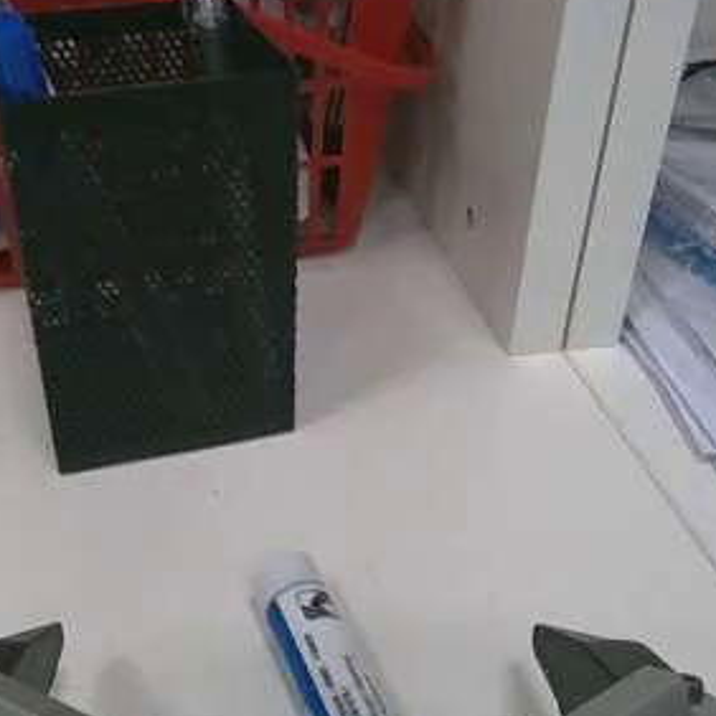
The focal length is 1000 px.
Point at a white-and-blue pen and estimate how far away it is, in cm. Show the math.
Location: (323, 651)
Edges: (281, 668), (362, 632)
Apparent span = √((362 − 281)² + (668 − 632)²) = 89 px
True span ≈ 2.0 cm
Depth = focal length × true span ÷ apparent span = 1000 × 2.0 ÷ 89 = 22.5 cm
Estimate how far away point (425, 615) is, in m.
0.242
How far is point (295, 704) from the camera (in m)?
0.223
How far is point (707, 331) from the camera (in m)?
0.311
